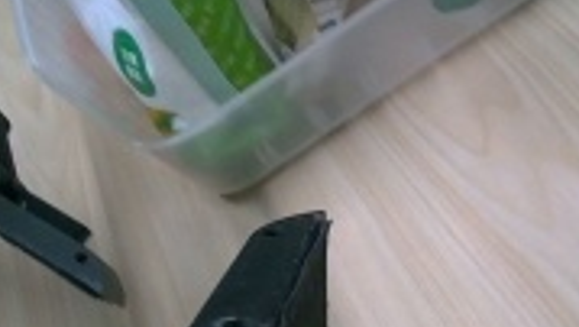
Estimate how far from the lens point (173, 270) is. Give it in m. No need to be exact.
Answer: 0.30 m
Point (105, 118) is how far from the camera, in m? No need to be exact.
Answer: 0.27 m
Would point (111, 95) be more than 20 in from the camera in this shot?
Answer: nope
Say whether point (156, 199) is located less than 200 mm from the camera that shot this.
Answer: nope
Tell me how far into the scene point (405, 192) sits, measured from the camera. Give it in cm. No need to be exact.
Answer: 26 cm
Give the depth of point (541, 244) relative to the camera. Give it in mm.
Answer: 225 mm
